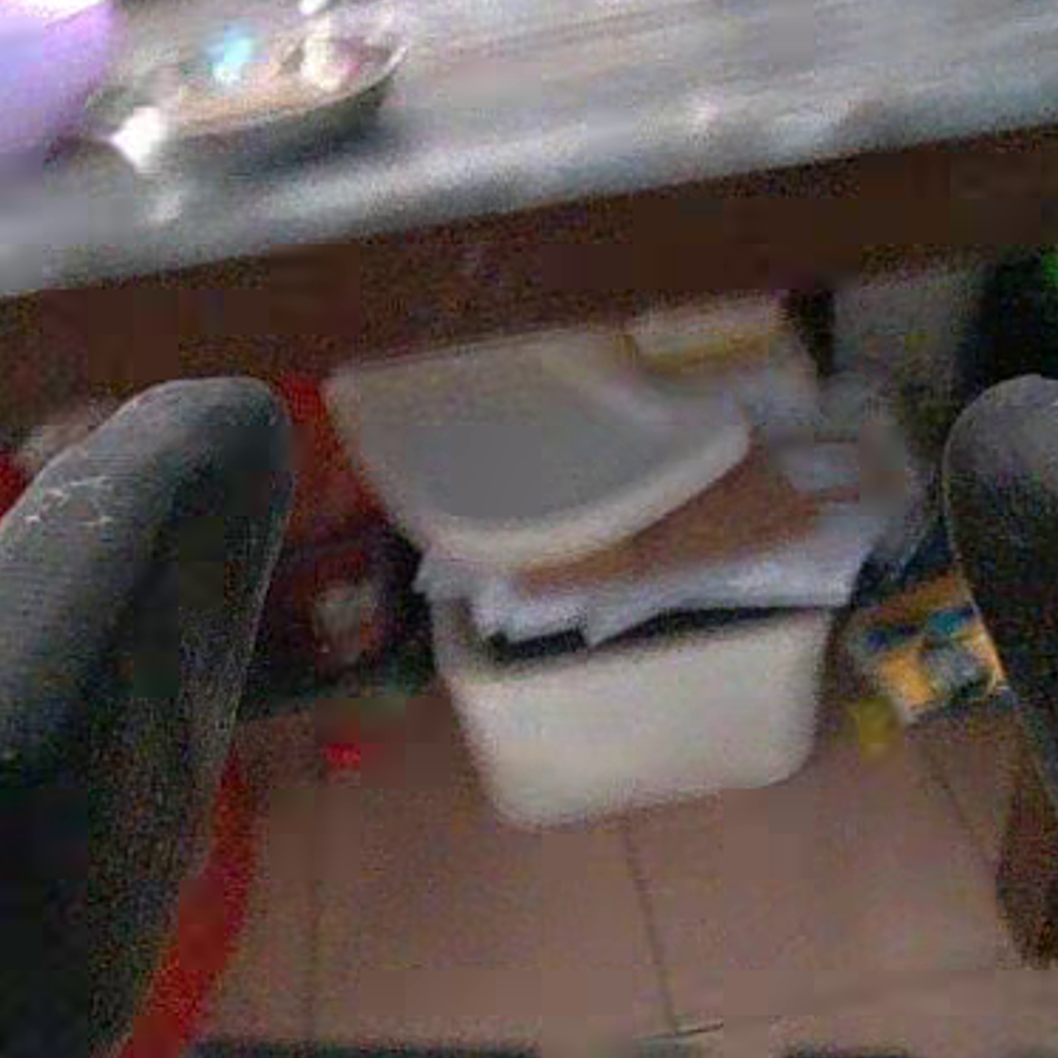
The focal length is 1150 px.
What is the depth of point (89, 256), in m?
0.439
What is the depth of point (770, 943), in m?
0.912
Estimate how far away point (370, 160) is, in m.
0.462
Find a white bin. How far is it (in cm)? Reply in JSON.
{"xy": [619, 727], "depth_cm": 96.8}
